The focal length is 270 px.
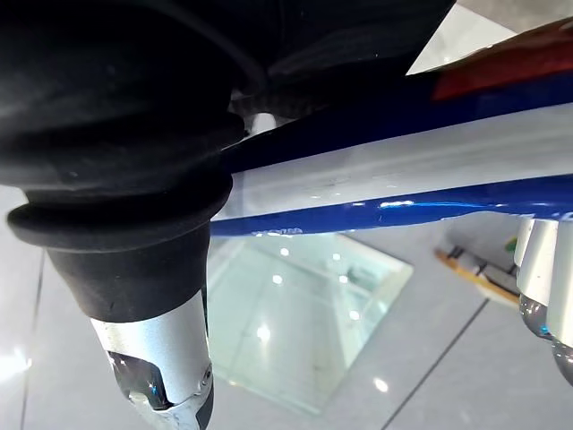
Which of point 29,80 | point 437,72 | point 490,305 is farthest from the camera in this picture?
point 490,305

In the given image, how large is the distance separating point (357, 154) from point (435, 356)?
38.10 inches

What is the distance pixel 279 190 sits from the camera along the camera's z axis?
0.247 feet

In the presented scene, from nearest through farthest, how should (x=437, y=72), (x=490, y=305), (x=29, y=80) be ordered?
(x=29, y=80) → (x=437, y=72) → (x=490, y=305)

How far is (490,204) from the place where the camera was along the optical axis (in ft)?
0.200

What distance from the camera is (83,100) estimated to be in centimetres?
3.7

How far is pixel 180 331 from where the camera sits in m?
0.068

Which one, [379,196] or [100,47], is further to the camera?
[379,196]

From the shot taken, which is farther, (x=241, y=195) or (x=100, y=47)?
(x=241, y=195)

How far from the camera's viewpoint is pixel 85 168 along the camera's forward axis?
0.132 feet

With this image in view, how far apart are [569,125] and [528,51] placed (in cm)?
1.7

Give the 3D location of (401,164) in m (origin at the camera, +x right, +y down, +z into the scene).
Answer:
(0.028, -0.014, 0.063)

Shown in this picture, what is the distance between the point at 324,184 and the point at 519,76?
4.4 centimetres

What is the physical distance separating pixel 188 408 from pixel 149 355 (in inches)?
1.01

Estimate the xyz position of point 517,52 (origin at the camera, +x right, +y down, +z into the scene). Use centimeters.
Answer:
(4.9, -3.5, 5.4)

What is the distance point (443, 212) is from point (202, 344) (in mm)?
73

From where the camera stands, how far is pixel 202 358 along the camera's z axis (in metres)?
0.079

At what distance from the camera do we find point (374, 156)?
6.4 cm

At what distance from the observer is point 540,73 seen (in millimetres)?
51

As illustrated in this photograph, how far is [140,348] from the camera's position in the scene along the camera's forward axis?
0.217 feet

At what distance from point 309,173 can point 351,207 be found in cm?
1.4

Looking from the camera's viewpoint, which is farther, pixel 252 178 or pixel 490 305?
pixel 490 305

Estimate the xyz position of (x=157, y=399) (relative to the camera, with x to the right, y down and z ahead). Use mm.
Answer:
(-33, 48, 74)
